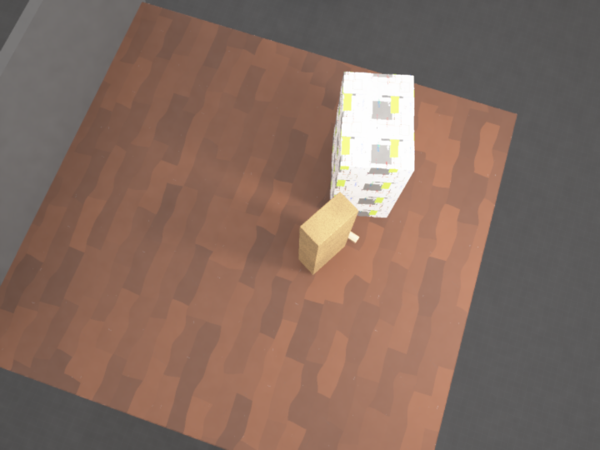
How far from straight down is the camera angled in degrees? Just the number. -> 16
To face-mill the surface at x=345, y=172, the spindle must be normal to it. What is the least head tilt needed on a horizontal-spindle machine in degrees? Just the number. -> 0
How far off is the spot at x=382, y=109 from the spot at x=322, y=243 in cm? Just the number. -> 22.6
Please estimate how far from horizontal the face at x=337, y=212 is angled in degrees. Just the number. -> 0
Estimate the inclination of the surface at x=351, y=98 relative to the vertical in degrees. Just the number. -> 90
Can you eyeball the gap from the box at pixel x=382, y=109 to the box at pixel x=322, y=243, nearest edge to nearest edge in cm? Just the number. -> 3.3
